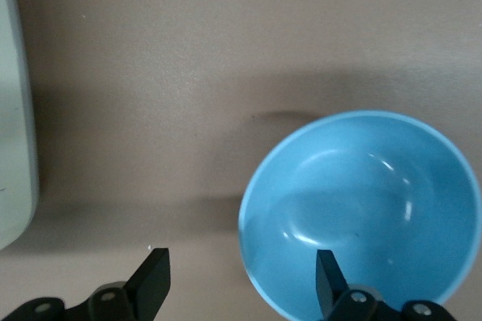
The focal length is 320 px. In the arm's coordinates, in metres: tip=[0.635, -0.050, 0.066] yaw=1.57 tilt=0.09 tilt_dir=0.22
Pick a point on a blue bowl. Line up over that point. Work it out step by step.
Blue bowl: at (369, 187)
Going straight down, the gripper lands at: (242, 263)
Offset right in the image ~ 0.086 m
Offset up in the image ~ 0.028 m
Image right, in the arm's axes = (cos(yaw), sin(yaw)) = (cos(1.57), sin(1.57)) = (0.001, 1.000)
Image up, in the arm's axes = (-sin(yaw), cos(yaw)) = (-1.000, 0.001)
Move = offset right * image right + offset up * image up = 0.086 * (0.001, 1.000) + 0.028 * (-1.000, 0.001) = (-0.028, 0.086) m
Goal = tip + move = (0.635, -0.050) + (-0.028, 0.086) = (0.607, 0.036) m
Distance to move = sqrt((-0.028)**2 + 0.086**2) = 0.090 m
Lined up before the move (within 0.02 m)? 0.090 >= 0.02, so no
